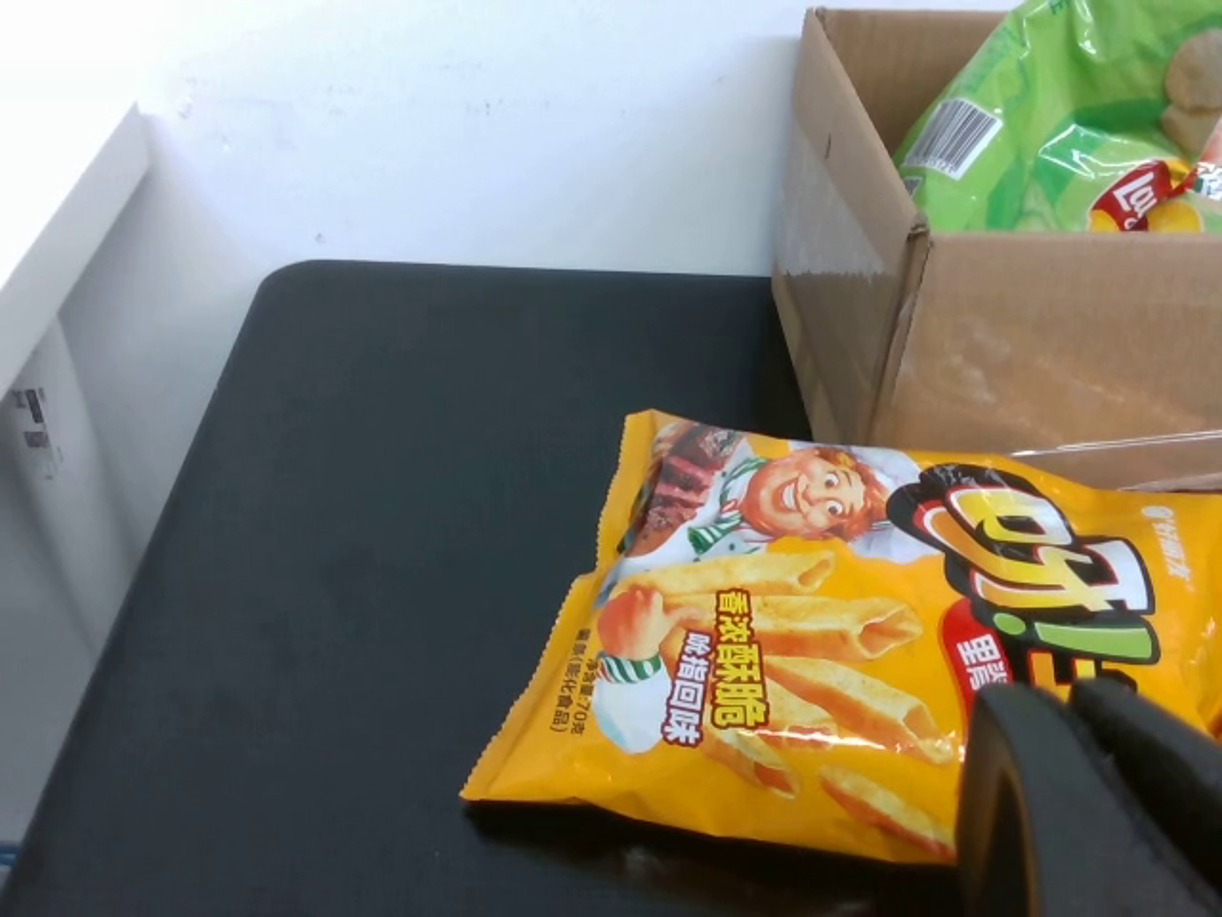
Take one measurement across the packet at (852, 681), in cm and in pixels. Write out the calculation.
Actual size ≈ 13.9 cm
Edges: (828, 849), (886, 450)
Apparent size = √((886 − 828)² + (849 − 450)²) = 403 px
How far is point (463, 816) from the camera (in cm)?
37.7
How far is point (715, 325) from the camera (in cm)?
60.8
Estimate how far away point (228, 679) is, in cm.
41.9
